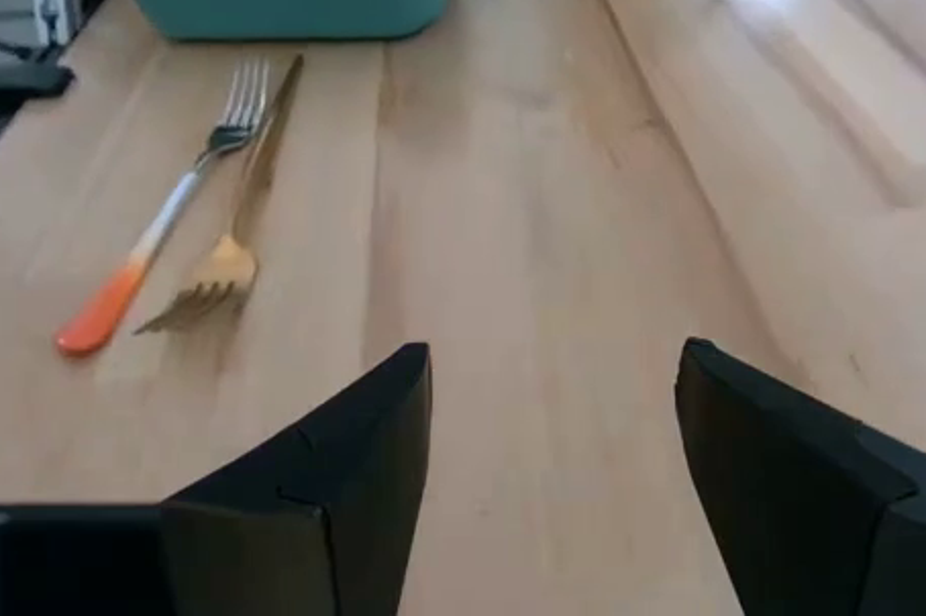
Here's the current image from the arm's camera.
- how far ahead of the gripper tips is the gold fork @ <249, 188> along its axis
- 7.4 inches
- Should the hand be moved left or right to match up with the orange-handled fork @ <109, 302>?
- left
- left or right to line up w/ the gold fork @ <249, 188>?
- left
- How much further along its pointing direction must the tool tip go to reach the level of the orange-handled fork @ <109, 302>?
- 5.0 inches
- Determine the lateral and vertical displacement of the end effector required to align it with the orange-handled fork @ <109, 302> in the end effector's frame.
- left: 6.1 inches, down: 1.9 inches
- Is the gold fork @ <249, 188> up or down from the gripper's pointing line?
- down
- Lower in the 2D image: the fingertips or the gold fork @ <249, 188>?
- the fingertips
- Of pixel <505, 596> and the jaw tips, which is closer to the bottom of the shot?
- pixel <505, 596>
